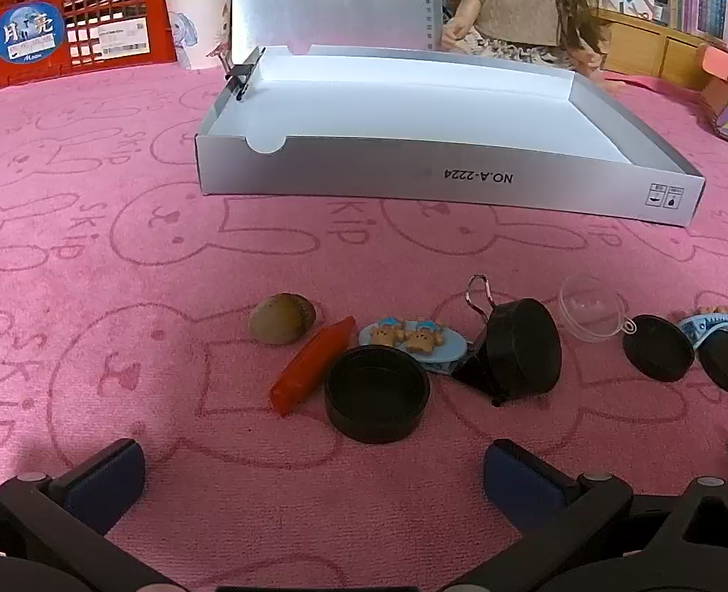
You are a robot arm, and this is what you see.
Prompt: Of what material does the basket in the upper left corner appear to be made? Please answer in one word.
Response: Plastic

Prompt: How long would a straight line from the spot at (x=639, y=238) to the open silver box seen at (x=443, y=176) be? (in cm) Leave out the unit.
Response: 12.3

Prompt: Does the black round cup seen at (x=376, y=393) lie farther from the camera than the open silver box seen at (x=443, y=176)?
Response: No.

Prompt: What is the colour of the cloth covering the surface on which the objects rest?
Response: The cloth is pink.

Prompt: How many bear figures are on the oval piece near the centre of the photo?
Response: There are two bear figures on the oval piece.

